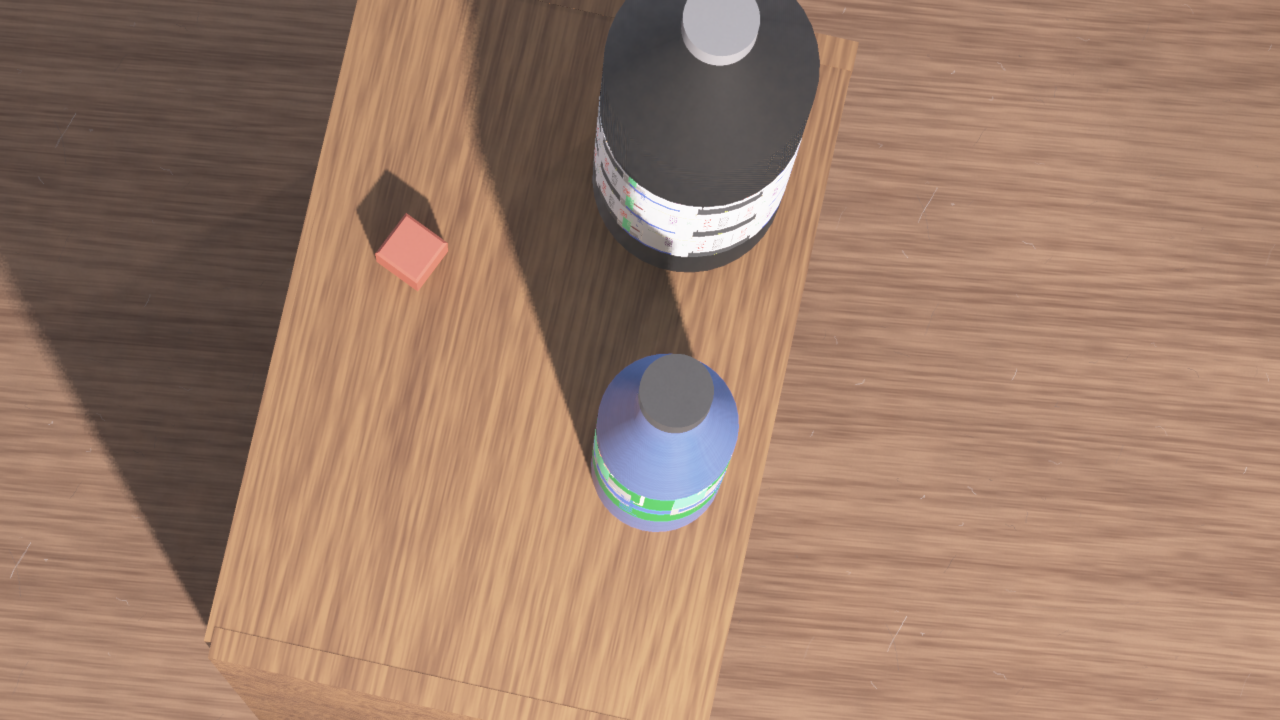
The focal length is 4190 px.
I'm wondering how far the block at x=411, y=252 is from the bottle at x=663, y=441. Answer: about 23 centimetres
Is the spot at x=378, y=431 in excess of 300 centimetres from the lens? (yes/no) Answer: no
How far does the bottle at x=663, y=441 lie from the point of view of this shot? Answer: about 172 centimetres
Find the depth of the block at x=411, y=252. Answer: about 190 centimetres
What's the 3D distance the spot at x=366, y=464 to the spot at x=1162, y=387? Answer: about 59 centimetres
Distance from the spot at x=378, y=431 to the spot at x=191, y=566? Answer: about 41 centimetres
